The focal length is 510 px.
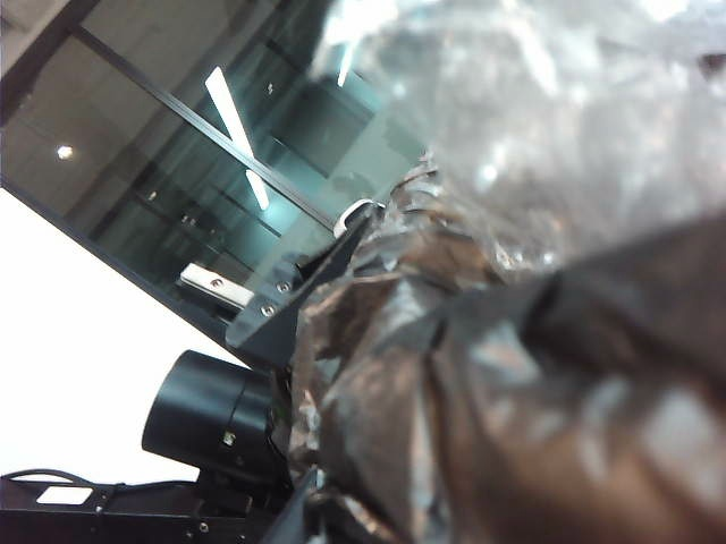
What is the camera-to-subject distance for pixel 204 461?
0.287 meters

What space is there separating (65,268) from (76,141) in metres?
2.622

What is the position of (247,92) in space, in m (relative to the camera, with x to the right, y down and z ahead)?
(-0.810, -1.186, 3.445)

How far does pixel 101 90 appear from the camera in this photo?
9.706 feet

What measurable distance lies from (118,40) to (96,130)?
0.601 m

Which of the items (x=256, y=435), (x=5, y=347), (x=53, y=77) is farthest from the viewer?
(x=53, y=77)

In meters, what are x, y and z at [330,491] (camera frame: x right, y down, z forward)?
(-0.006, 0.036, 0.085)

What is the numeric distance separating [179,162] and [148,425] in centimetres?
344.6

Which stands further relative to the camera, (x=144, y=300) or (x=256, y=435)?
(x=144, y=300)

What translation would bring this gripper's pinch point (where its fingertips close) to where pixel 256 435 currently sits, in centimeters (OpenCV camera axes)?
(-5.3, 5.4, 18.9)

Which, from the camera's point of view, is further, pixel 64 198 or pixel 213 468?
pixel 64 198

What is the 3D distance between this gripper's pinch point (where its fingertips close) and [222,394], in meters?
0.211

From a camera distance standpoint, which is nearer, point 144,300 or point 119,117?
point 144,300

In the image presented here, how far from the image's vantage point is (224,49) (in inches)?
134.30

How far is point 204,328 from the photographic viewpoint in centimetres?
90.1

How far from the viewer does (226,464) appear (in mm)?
286

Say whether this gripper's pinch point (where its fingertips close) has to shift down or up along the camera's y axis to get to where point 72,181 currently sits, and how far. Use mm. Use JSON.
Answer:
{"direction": "up", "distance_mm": 595}

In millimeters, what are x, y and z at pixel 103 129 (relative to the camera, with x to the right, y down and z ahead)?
(-1630, -864, 3183)

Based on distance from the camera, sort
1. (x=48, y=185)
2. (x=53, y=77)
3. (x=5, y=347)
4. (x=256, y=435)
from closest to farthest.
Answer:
1. (x=256, y=435)
2. (x=5, y=347)
3. (x=53, y=77)
4. (x=48, y=185)

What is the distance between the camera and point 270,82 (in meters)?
3.473

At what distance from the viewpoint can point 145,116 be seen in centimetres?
340.2

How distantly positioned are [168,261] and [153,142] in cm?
79.1

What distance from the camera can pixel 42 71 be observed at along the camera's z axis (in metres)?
2.562

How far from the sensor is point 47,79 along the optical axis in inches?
103.07

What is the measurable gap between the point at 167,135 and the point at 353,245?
3600mm

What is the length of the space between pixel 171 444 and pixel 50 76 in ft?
9.762
